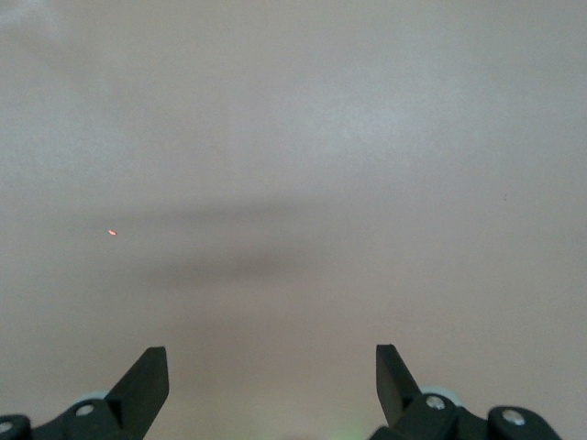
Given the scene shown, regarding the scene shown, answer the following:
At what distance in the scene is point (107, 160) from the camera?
0.624 metres

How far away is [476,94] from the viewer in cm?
57.4

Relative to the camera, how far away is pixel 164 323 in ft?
2.201

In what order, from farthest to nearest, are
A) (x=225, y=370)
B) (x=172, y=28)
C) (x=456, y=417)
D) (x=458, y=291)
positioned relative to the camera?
(x=225, y=370) > (x=458, y=291) > (x=172, y=28) > (x=456, y=417)

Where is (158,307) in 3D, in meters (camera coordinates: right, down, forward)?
(-0.259, 0.162, 0.667)

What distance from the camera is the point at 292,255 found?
635 mm

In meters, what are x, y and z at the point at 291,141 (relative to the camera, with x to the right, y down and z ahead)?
(-0.008, -0.135, 0.602)

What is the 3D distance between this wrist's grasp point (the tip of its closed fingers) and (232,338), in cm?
54.1

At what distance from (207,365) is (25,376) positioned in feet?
1.232

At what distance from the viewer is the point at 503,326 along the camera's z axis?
63.8 centimetres

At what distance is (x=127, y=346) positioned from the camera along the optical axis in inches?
26.91

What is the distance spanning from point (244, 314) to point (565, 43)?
2.289 ft

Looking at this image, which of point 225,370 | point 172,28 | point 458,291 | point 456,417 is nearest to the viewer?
point 456,417

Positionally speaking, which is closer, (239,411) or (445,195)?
(445,195)

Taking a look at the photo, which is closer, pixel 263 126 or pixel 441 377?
pixel 263 126

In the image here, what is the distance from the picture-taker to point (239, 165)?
2.012 feet

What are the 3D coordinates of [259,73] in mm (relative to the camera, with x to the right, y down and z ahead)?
(-61, -245, 585)

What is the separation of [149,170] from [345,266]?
0.386 meters

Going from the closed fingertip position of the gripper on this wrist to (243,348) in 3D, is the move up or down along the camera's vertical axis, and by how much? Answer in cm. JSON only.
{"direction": "down", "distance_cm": 18.2}

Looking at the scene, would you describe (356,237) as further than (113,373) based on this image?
No

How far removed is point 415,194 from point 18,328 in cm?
79.5

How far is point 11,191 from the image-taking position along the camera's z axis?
2.109ft

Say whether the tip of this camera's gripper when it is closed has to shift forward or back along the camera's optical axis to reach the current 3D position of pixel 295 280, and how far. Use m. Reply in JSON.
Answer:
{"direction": "forward", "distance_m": 0.479}

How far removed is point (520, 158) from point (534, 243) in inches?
5.93

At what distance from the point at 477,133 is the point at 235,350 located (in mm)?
578

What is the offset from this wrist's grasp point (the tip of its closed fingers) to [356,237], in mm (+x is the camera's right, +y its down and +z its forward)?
(117, -31, 460)

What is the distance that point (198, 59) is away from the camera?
0.587 metres
